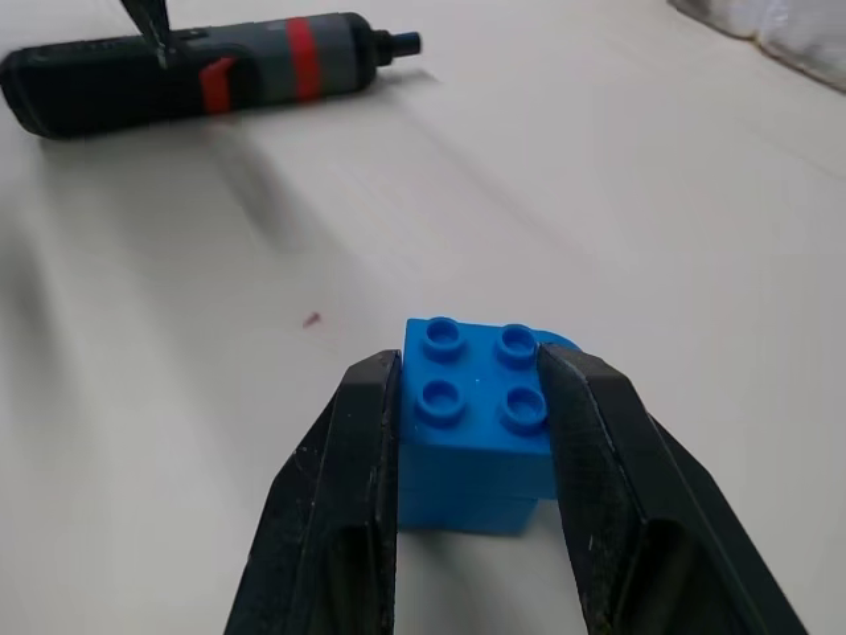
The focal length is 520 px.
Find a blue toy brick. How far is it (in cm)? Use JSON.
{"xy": [476, 417], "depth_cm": 9.5}
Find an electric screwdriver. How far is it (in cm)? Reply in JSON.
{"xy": [200, 73], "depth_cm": 21.2}
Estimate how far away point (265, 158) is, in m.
0.213
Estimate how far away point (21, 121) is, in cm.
20.3
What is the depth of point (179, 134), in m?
0.221
